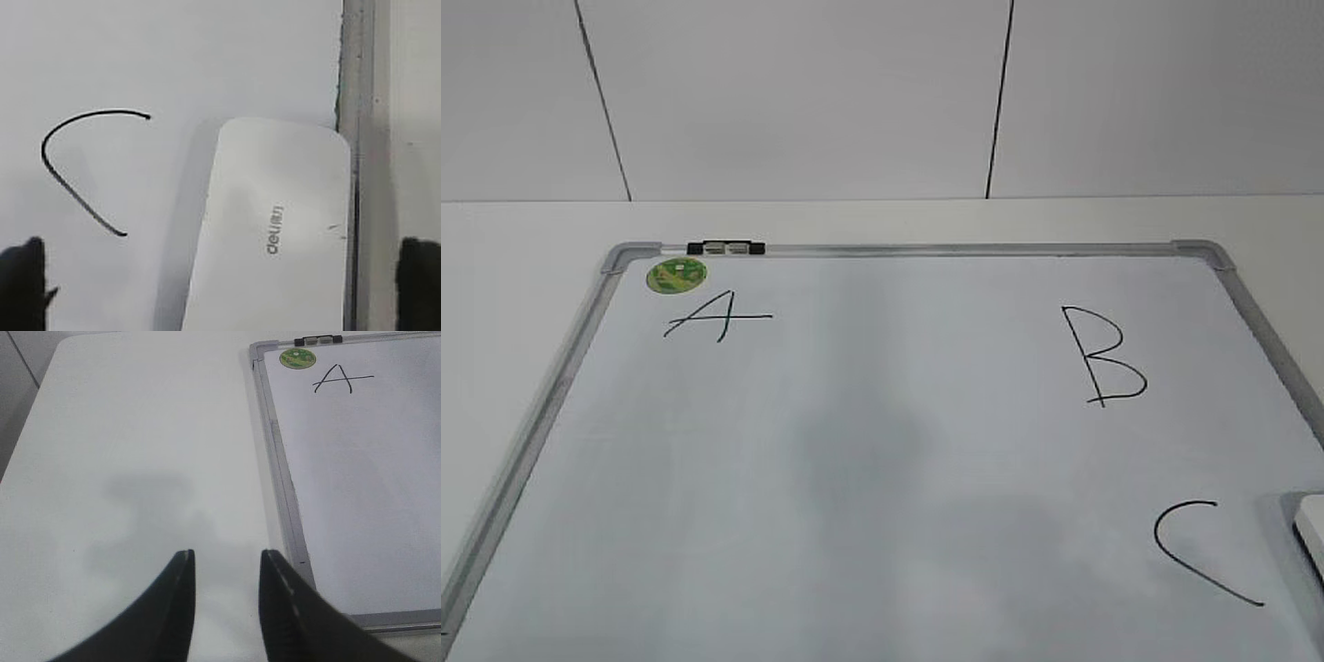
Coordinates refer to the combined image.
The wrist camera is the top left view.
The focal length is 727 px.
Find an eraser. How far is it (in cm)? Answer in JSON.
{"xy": [267, 260], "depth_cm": 28.9}
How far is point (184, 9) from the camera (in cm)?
41.7
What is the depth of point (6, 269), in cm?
10.4
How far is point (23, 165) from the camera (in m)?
0.35
